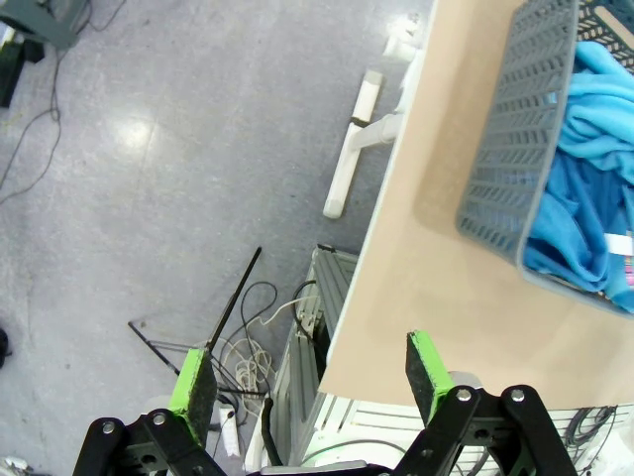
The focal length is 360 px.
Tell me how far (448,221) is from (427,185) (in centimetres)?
4.4

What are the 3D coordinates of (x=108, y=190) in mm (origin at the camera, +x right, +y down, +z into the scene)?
(-751, -179, 1136)

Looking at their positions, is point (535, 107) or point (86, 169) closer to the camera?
point (535, 107)

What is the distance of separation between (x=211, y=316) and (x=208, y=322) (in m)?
0.03

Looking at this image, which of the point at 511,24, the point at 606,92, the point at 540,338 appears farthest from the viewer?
the point at 540,338

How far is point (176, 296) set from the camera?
1.24 m

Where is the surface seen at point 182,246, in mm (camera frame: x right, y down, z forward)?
(-471, 21, 1203)

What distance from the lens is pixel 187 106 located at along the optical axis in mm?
1103

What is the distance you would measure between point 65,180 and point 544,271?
1447 mm

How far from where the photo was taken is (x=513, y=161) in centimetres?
26.1

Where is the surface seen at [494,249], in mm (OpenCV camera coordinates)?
(141, 7, 258)

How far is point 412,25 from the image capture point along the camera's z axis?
1.10m

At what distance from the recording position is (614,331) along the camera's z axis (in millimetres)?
416

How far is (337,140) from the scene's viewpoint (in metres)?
1.17

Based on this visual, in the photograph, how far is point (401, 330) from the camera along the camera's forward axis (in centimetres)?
37.2

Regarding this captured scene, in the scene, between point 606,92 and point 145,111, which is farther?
point 145,111

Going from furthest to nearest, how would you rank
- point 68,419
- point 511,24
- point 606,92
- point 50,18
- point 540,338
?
point 68,419 > point 50,18 > point 540,338 > point 511,24 > point 606,92

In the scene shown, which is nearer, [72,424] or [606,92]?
[606,92]

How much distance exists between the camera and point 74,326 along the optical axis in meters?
1.23

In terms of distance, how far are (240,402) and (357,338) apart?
1.17m

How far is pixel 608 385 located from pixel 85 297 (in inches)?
64.35

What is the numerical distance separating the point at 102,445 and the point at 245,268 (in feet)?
3.87

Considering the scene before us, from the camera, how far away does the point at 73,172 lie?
43.61 inches
